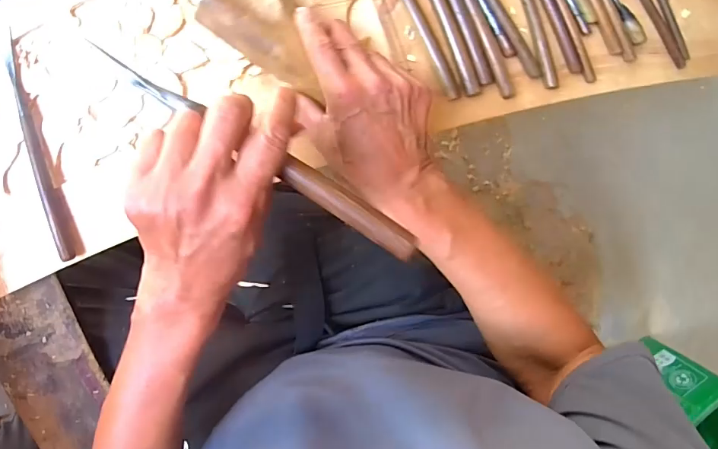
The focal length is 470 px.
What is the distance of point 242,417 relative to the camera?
35.3 cm

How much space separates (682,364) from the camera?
52.88 inches

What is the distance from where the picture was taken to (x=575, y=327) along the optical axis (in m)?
0.372

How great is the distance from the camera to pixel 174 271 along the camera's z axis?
10.93 inches

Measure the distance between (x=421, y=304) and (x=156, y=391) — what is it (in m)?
0.274

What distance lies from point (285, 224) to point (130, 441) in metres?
0.251

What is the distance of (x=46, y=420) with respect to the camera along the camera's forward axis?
0.456m

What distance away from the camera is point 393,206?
1.207 ft

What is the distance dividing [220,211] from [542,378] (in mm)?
316

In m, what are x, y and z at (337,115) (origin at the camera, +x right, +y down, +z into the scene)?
(-0.014, -0.083, 0.350)

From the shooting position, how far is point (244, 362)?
491 mm

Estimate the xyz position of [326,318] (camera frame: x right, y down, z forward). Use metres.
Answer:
(-0.032, 0.092, 0.448)

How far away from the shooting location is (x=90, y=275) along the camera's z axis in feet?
1.574

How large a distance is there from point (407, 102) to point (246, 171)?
15.9 centimetres

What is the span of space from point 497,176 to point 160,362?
40.85 inches

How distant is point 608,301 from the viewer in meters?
1.379

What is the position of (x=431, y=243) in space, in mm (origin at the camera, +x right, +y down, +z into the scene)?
(58, 14, 372)
